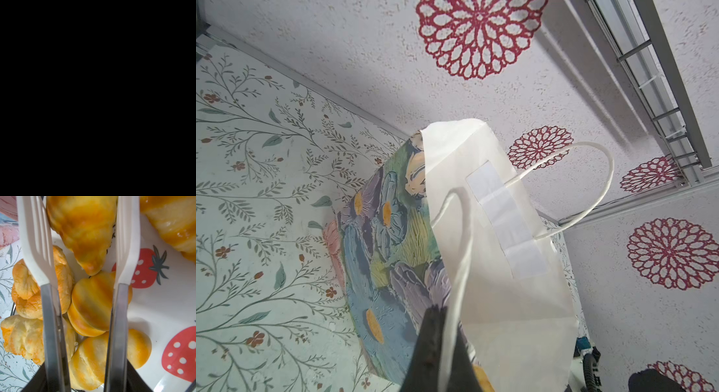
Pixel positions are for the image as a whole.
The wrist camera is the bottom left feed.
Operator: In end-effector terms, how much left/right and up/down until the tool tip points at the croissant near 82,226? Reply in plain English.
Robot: Move the gripper 0.3 cm to the left and 9.2 cm up.
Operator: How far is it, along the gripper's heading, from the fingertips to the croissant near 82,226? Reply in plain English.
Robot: 4.9 cm ahead.
